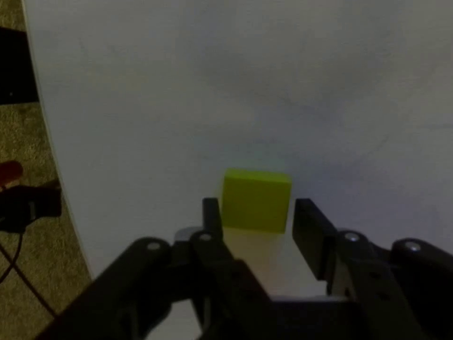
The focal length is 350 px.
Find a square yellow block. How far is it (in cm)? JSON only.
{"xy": [255, 197], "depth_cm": 16.8}
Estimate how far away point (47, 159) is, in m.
1.030
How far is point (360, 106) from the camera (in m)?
0.165
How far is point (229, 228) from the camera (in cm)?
19.1
